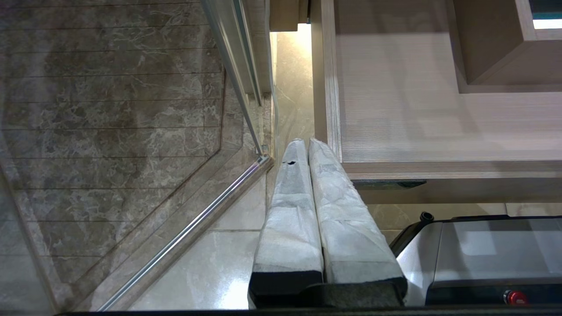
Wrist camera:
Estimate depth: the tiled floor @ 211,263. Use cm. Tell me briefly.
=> 51 centimeters or so.
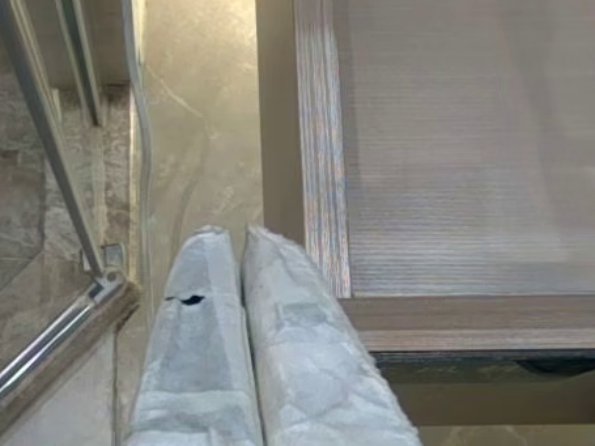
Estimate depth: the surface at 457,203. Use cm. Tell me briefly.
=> 38 centimeters or so.
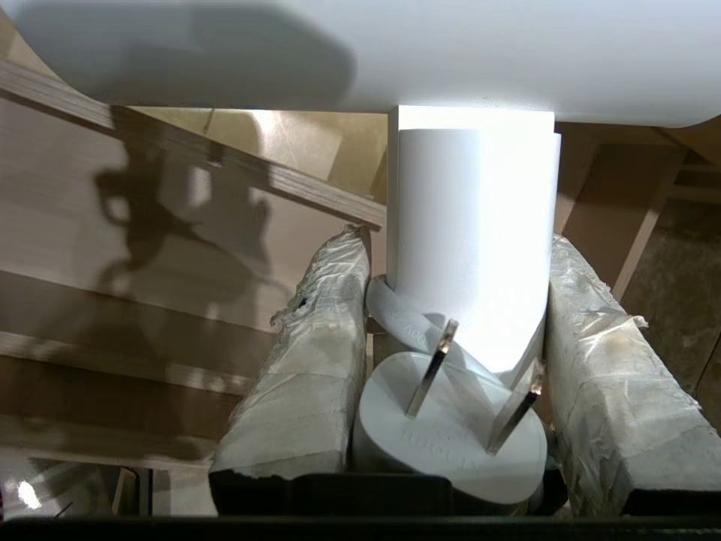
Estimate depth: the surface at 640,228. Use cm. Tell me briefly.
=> 50 centimeters or so.
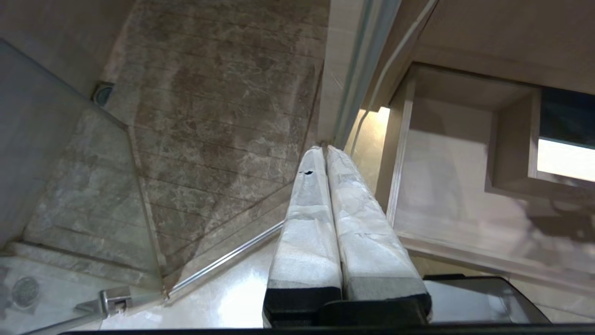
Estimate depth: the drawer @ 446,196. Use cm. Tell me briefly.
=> 58 centimeters or so.
